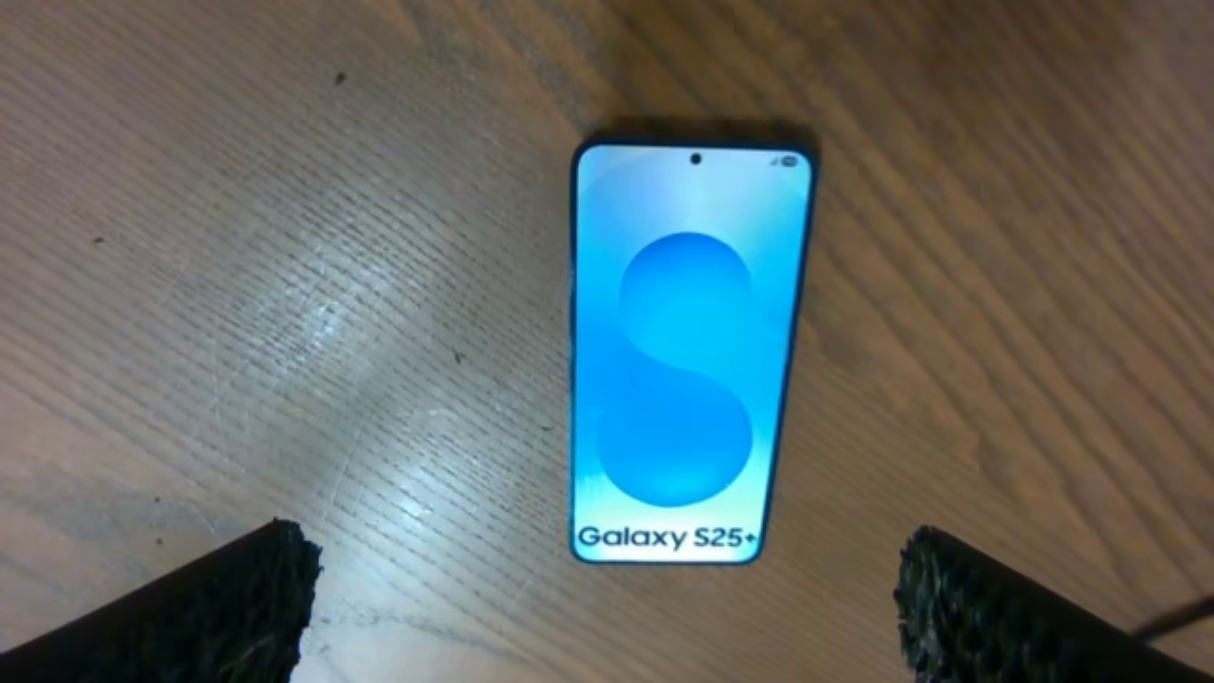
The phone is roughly 7.4 cm across.
